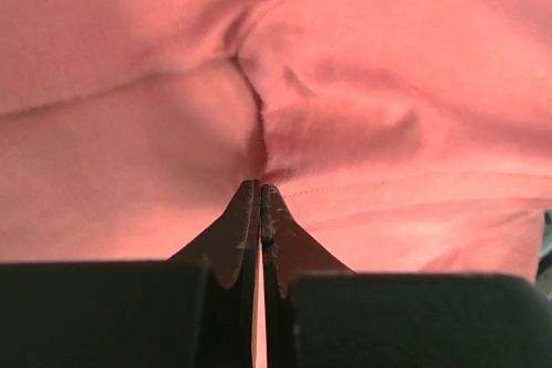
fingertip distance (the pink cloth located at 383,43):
6.7 cm
